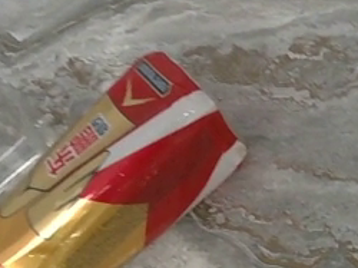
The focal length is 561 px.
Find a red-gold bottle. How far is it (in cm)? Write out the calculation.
Location: (96, 206)
Edges: (30, 173), (121, 264)
Size in pixels = √((121 − 30)² + (264 − 173)²) = 129 px
Physical size ≈ 6.5 cm
Distance = focal length × physical size ÷ size in pixels = 561 × 6.5 ÷ 129 = 28.3 cm
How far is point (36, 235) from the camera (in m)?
0.262
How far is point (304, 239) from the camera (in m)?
0.280
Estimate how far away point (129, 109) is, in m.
0.276
